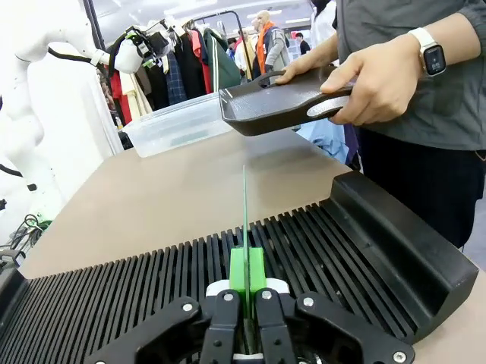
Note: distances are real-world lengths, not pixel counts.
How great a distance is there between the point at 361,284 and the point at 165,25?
0.832 metres

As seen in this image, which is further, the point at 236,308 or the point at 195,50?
the point at 195,50

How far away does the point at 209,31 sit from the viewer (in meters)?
1.719

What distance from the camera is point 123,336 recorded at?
0.280 feet

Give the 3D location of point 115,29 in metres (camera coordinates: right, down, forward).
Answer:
(-2.326, -2.899, 4.017)

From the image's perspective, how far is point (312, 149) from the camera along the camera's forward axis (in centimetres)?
48.8

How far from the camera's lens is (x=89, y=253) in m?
0.340

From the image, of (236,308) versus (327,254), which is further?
(327,254)

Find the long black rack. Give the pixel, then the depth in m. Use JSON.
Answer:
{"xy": [319, 245], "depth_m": 0.235}

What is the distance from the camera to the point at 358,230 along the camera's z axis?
9.19 inches

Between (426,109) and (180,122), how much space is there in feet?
1.941

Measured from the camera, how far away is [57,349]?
0.562ft

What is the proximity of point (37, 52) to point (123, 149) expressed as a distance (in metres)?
1.670

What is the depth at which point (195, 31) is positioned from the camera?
1696mm

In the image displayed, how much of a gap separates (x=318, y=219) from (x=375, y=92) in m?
0.153

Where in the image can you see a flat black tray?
(277,106)

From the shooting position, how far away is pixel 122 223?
0.405 m

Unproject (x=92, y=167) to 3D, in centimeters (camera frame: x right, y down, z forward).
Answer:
(-111.1, -15.7, 181.3)

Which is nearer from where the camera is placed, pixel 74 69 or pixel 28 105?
pixel 28 105

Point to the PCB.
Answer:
(245, 205)
